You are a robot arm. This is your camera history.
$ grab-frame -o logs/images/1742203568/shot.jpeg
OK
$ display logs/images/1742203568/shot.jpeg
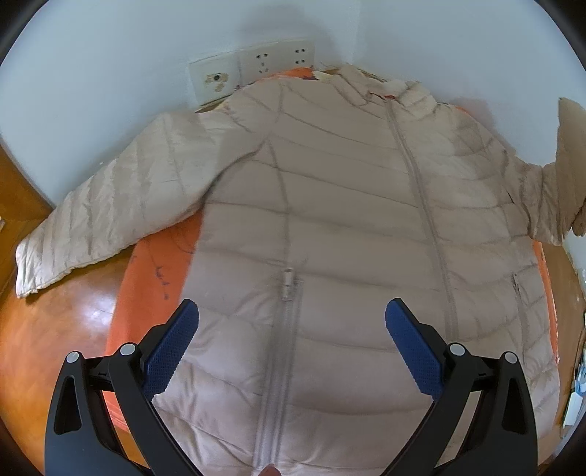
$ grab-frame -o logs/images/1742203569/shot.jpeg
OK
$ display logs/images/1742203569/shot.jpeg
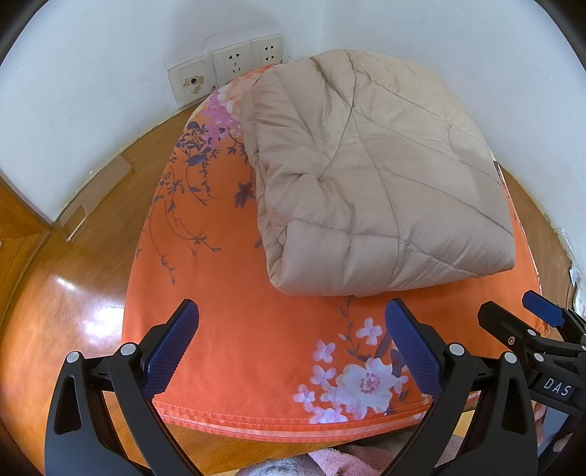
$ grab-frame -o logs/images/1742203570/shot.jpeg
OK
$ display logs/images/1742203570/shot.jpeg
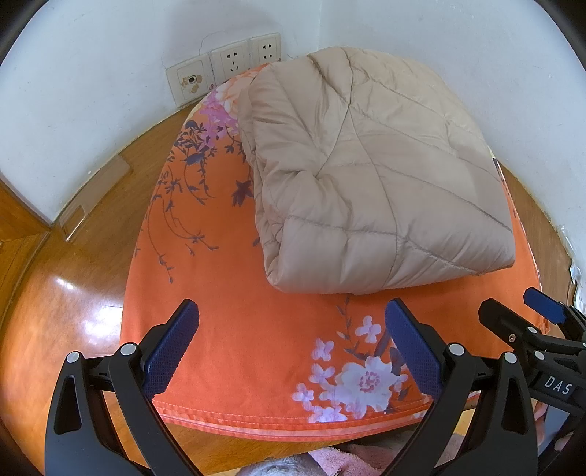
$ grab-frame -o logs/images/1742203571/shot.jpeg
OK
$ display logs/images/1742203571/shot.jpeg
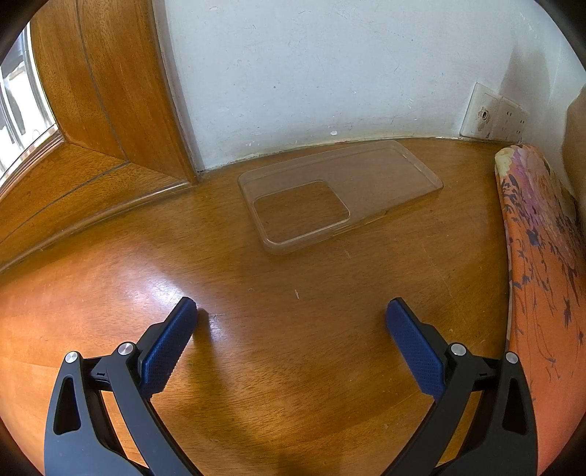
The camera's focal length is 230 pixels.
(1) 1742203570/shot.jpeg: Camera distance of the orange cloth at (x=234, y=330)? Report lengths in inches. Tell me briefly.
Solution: Somewhere near 6.8 inches.
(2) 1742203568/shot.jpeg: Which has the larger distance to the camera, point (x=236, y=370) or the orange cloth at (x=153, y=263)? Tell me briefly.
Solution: I think the orange cloth at (x=153, y=263).
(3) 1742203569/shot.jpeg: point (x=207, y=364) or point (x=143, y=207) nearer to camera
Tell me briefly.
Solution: I'd say point (x=207, y=364).
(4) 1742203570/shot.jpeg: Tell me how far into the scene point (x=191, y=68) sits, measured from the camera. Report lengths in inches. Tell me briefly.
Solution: 11.5 inches, roughly.
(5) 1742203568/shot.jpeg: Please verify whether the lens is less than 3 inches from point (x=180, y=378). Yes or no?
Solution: No
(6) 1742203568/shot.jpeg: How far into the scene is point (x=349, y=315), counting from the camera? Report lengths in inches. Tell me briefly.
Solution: Somewhere near 5.9 inches.
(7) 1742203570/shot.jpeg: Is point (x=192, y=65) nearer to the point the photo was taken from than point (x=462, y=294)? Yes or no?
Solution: No
